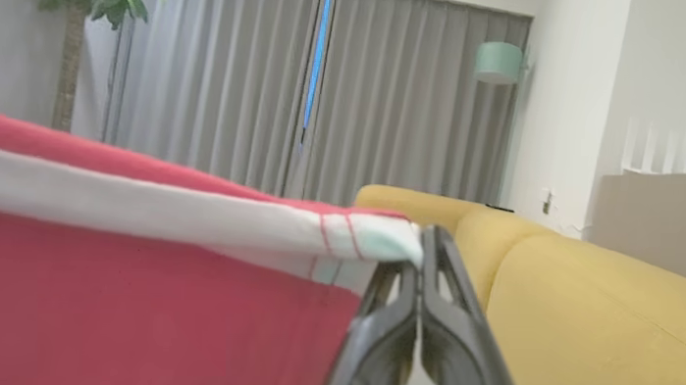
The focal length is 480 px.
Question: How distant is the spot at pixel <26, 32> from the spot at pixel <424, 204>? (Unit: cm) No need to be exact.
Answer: ~245 cm

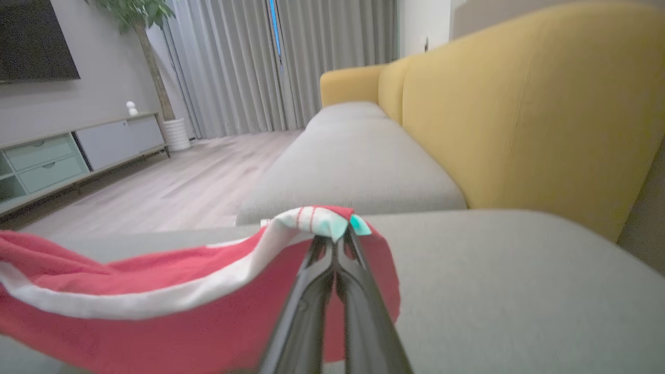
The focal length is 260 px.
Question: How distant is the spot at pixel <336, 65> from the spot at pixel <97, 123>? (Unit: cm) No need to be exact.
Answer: ~255 cm

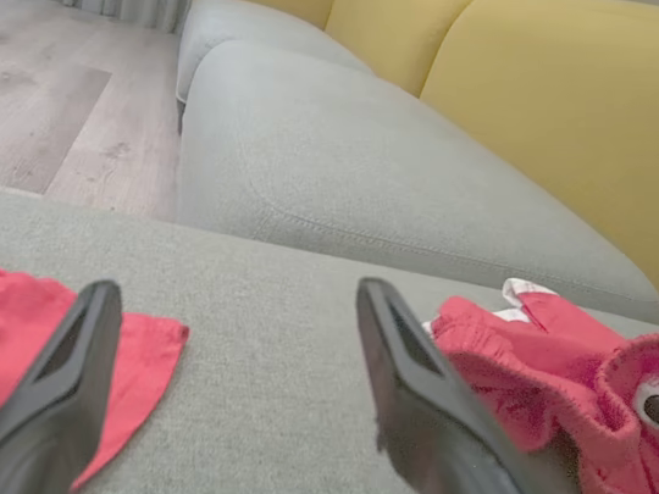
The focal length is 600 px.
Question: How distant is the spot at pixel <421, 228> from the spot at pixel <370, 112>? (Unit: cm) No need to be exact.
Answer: ~40 cm

